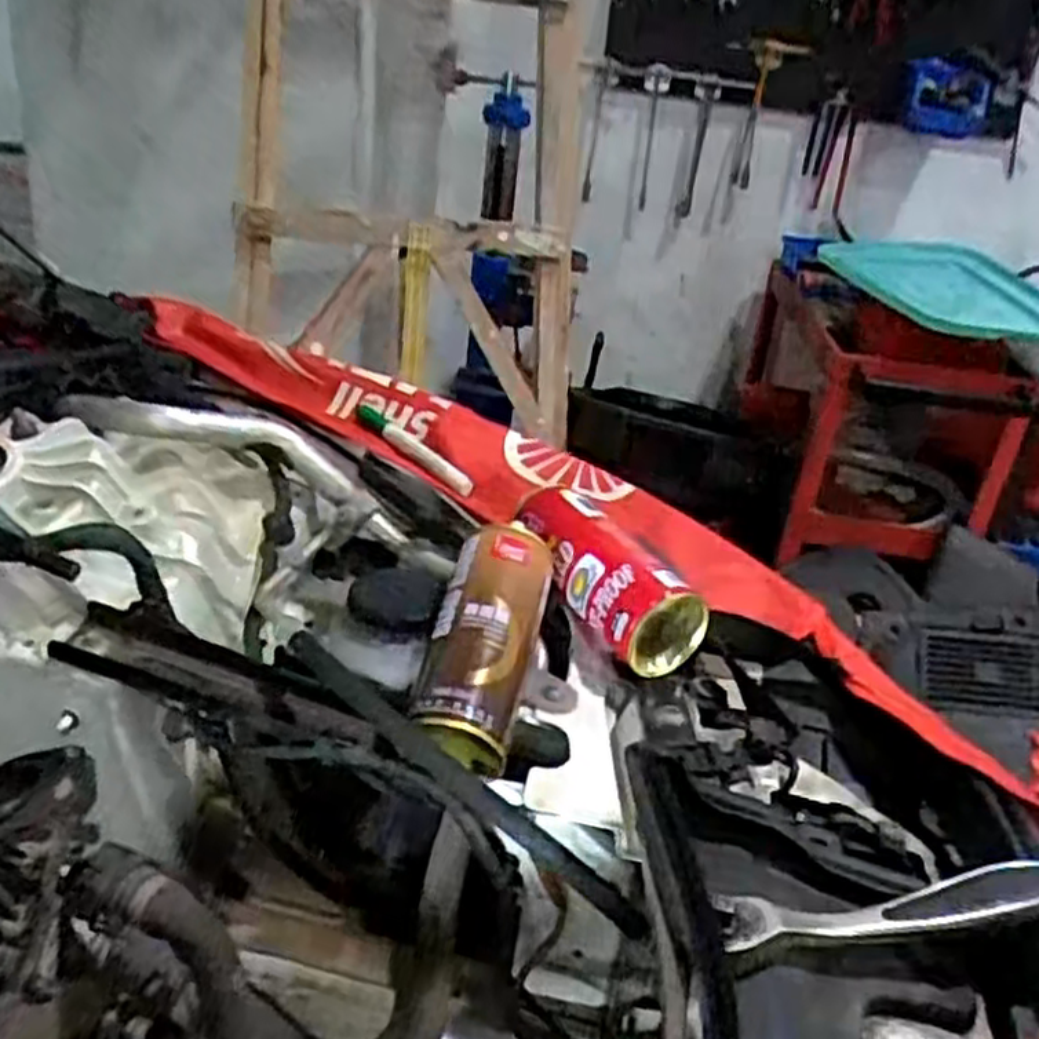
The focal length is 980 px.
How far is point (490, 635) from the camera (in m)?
0.58
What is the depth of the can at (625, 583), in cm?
68.8
